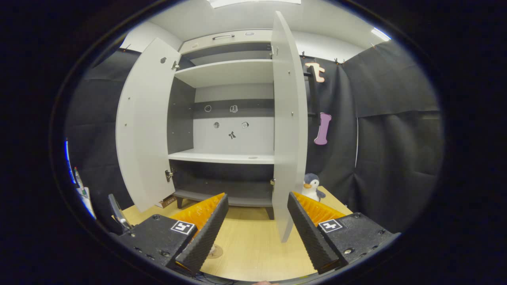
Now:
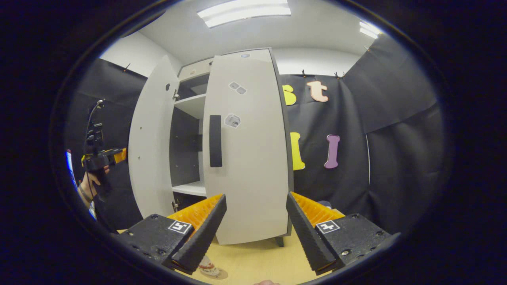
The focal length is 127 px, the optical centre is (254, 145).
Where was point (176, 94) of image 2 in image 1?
[176, 65]
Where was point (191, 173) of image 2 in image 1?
[186, 141]
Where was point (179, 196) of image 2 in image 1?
[174, 164]
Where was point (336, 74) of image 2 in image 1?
[335, 60]
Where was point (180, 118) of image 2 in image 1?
[179, 86]
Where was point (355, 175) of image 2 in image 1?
[343, 155]
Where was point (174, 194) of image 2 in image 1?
[170, 161]
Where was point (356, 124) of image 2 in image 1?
[348, 108]
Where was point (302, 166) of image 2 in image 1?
hidden
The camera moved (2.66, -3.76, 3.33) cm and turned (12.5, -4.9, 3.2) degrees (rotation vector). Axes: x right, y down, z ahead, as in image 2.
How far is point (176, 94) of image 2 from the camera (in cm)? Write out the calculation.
Same point in image 1: (176, 65)
Lens distortion: too large to triangulate
Estimated depth ≈ 49.8 cm
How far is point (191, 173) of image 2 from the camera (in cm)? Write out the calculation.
Same point in image 1: (186, 141)
Lens distortion: too large to triangulate
Estimated depth ≈ 66.4 cm
